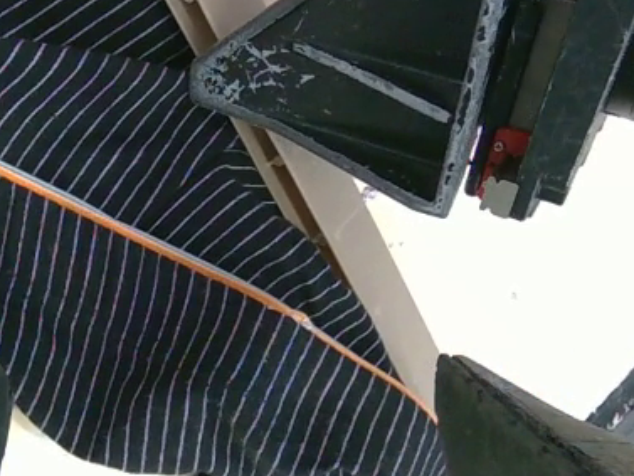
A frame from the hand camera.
Operator: Who's closer to the camera, the spot at pixel [327, 362] or the spot at pixel [459, 81]?
Options: the spot at pixel [459, 81] | the spot at pixel [327, 362]
Robot: the spot at pixel [459, 81]
Operator: I'm trying to tell which is farther from the camera, the spot at pixel [612, 100] or the spot at pixel [66, 355].
Options: the spot at pixel [612, 100] | the spot at pixel [66, 355]
Robot: the spot at pixel [66, 355]
Operator: How far back from the lens is the spot at pixel [451, 308]?
Options: 653 mm | 304 mm
Robot: 304 mm
Operator: What's the depth to the spot at pixel [320, 248]?
Options: 116 mm | 62 mm | 216 mm | 34 mm
Robot: 216 mm
Operator: For this image, determine the depth of the spot at pixel [153, 429].
Options: 39 mm | 188 mm | 86 mm
Robot: 188 mm
